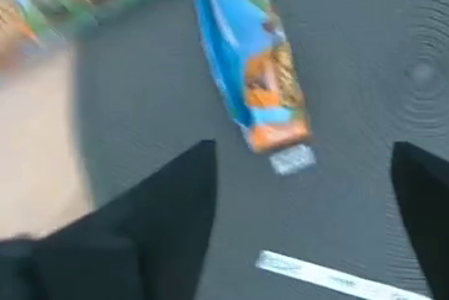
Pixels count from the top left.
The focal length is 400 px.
Input: In the end effector's frame, what displacement reaches the thin white stick @ (x=348, y=283)? Answer in a sentence.
Output: It's 3.2 cm to the right, 10.6 cm down and 6.4 cm forward.
